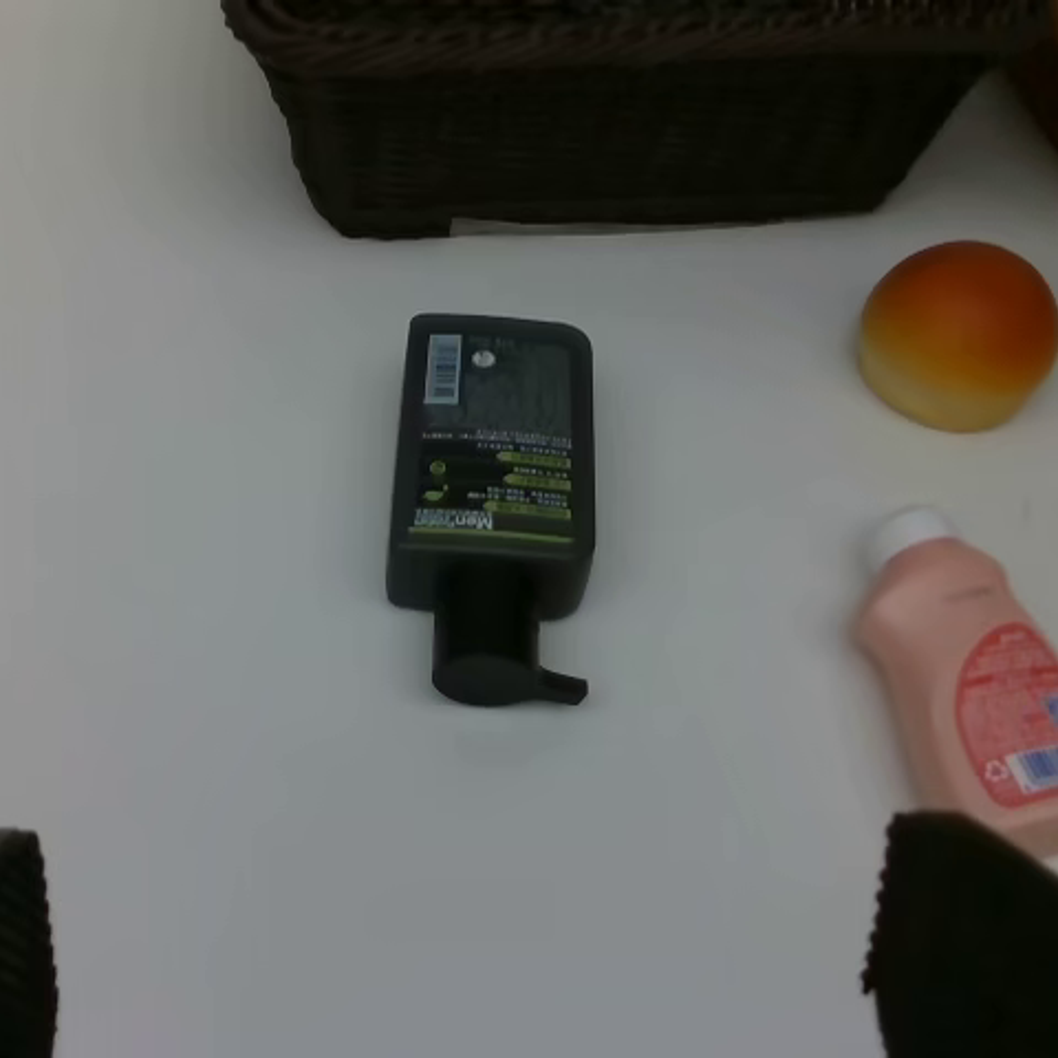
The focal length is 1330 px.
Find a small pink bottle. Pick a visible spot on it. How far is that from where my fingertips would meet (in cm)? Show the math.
Where the fingertips would meet: at (462, 864), depth ≈ 12.4 cm
Small pink bottle: at (1010, 748), depth ≈ 37.4 cm
Ahead = object depth − fingertip depth = 37.4 − 12.4 = 25.0 cm
Right of the fingertips ≈ 15.9 cm
Down from the fingertips ≈ 2.8 cm
Total distance = √(ahead² + right² + down²) = √(25.0² + 15.9² + 2.8²) = 29.8 cm
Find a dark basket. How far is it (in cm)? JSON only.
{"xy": [437, 111], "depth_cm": 46.9}
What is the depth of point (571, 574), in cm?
40.8
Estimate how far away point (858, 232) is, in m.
0.546
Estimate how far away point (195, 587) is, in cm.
42.9
